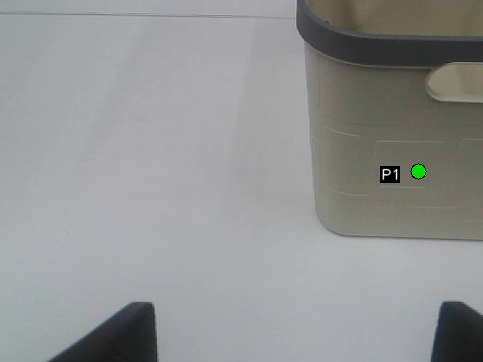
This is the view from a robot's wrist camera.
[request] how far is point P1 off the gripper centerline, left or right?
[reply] Right: 9.7 centimeters
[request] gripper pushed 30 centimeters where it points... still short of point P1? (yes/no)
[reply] No
